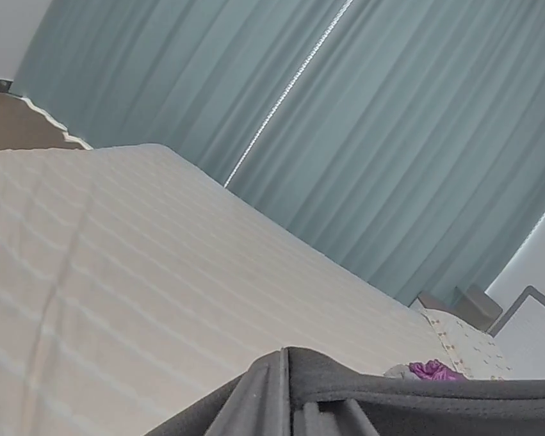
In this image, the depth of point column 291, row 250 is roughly 1.3 meters.
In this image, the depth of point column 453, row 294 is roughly 1.9 meters.
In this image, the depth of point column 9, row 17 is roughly 1.5 meters.
